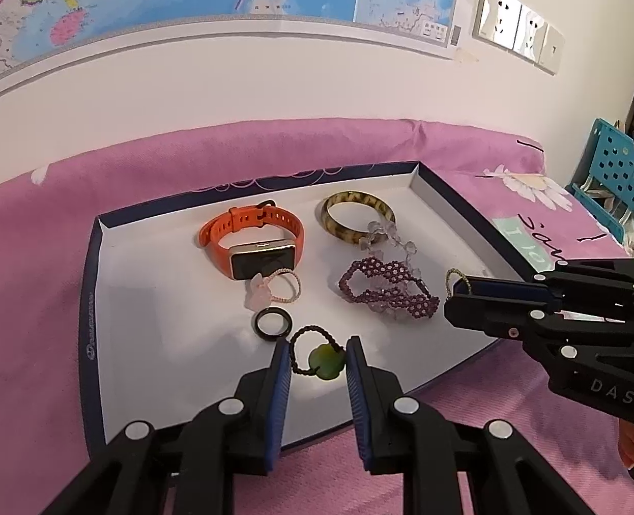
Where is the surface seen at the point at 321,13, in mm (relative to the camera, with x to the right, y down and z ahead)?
(5, -241, 239)

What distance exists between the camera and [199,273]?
0.656ft

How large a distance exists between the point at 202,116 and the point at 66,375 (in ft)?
0.838

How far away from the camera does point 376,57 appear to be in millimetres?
293

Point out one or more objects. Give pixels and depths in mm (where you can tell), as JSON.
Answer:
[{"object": "green-stone cord bracelet", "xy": [317, 358]}, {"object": "white box tray", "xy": [146, 306], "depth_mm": 176}, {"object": "purple bead bracelet", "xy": [385, 288]}, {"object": "blue crate", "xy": [612, 168]}, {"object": "black ring", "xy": [272, 324]}, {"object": "brown bangle", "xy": [355, 217]}]

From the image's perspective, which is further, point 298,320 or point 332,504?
point 298,320

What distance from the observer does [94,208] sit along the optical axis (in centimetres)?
25.1

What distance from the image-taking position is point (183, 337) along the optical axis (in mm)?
165

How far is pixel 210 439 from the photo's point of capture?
2.52 inches

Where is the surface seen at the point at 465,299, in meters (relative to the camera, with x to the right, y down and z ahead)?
(0.073, 0.020, 0.141)

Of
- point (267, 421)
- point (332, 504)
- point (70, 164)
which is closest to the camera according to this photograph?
point (267, 421)

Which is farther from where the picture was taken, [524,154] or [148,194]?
[524,154]

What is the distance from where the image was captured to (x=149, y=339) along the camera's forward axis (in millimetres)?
160

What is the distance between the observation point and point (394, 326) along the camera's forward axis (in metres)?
0.189

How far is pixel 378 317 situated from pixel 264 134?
0.212 m

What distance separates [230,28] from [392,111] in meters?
0.216

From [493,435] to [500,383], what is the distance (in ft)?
0.432

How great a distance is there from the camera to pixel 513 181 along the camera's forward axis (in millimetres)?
388
